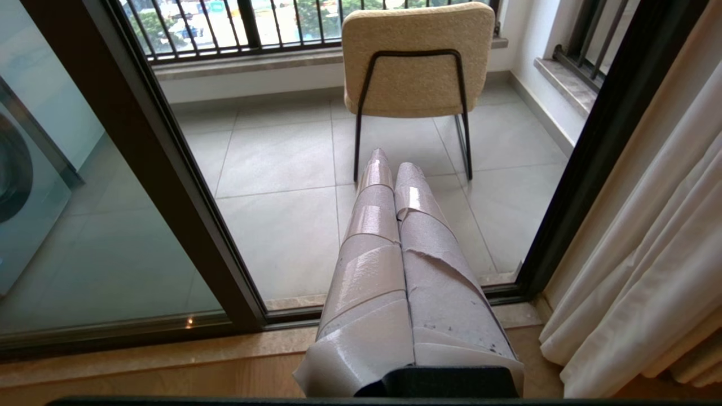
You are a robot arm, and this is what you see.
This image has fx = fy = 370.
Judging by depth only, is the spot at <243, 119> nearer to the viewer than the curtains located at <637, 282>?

no

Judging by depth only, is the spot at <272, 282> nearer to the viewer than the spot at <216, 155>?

yes

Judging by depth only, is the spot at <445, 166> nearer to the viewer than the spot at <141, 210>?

no

